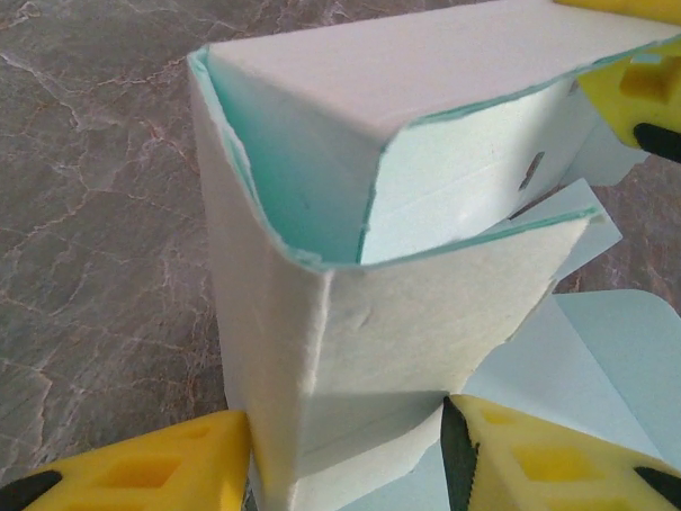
**Question:** From the camera's viewpoint, is the spot at pixel 47,262 closer in than the spot at pixel 105,5?
**Answer:** yes

**Question:** how far the spot at pixel 445,19 from the spot at pixel 271,368
**Answer:** 68 mm

**Question:** Distance of the spot at pixel 87,239 from the lens?
**Answer:** 133 mm

**Question:** The spot at pixel 87,239 from the spot at pixel 555,7, distance?
**Answer:** 138 mm

**Question:** Distance from camera: which is greater, the spot at pixel 555,7 or the spot at pixel 271,368?
**Answer:** the spot at pixel 555,7

**Question:** What distance separates the spot at pixel 47,262 from the spot at pixel 105,5?
**Answer:** 111 mm

**Question:** Find the distance between the spot at pixel 492,429 and the camera.
**Answer:** 75 mm

